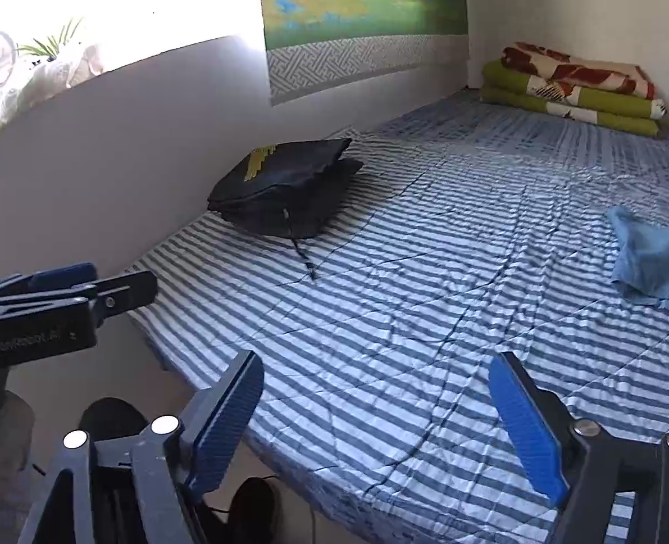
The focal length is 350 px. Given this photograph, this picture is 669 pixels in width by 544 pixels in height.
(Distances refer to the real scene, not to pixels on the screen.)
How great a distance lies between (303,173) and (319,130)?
0.480 meters

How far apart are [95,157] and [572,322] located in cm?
89.4

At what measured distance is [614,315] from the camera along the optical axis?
0.355 meters

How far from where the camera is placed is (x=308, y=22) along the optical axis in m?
0.800

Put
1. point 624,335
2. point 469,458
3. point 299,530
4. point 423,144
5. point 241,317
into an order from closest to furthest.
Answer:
point 469,458, point 624,335, point 241,317, point 299,530, point 423,144

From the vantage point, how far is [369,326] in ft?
1.467

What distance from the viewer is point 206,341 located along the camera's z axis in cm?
47.7

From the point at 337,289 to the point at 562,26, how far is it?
1.905m

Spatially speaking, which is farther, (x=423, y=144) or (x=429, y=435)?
(x=423, y=144)

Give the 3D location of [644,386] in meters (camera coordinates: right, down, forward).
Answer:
(0.352, 0.139, 0.262)

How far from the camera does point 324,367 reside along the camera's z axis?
16.11 inches

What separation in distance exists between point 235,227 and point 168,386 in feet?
1.630

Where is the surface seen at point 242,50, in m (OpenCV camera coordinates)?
(-0.251, -0.558, 0.730)

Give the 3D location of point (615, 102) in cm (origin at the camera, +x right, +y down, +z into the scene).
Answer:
(115.5, -71.8, 95.5)

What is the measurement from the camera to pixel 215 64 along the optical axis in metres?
0.696

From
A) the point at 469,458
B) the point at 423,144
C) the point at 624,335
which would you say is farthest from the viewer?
the point at 423,144

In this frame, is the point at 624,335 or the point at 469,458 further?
the point at 624,335

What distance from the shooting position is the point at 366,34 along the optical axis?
98.6 cm

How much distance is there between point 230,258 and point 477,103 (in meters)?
1.416

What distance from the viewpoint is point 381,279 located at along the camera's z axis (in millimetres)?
521

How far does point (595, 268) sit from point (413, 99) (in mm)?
1232

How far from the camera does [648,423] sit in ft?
0.745
